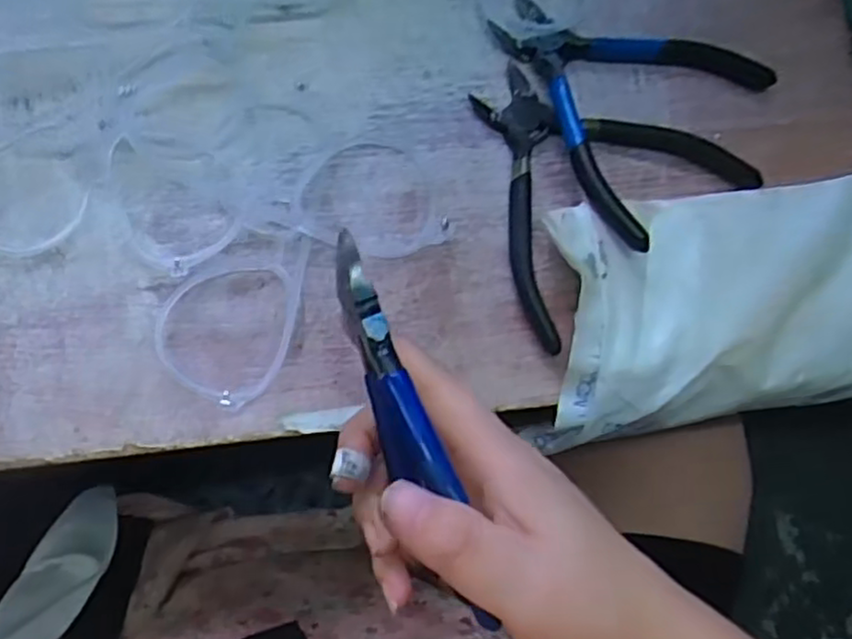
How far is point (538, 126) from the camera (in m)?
0.31
